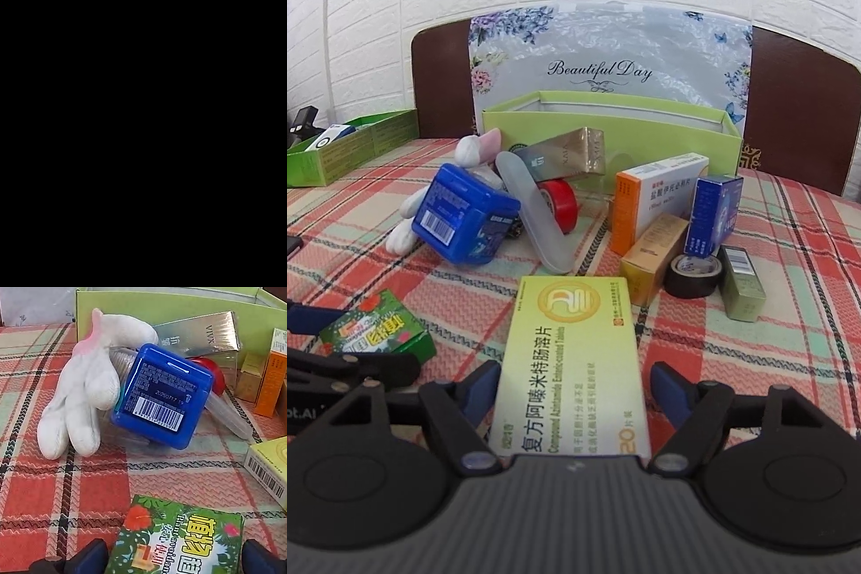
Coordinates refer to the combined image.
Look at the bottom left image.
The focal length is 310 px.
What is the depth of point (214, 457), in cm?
23.4
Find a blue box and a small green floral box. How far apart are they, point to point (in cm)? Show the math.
Blue box: pixel (164, 396), depth: about 19.2 cm
Small green floral box: pixel (175, 558), depth: about 13.7 cm
Offset across the image: about 8.7 cm
Depth offset = 19.2 - 13.7 = 5.5 cm
Distance = sqrt(offset across the image^2 + depth offset^2) = sqrt(8.7^2 + 5.5^2) = 10.3 cm
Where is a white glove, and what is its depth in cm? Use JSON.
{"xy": [87, 388], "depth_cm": 19.3}
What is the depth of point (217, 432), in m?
0.26
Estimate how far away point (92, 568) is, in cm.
12.1
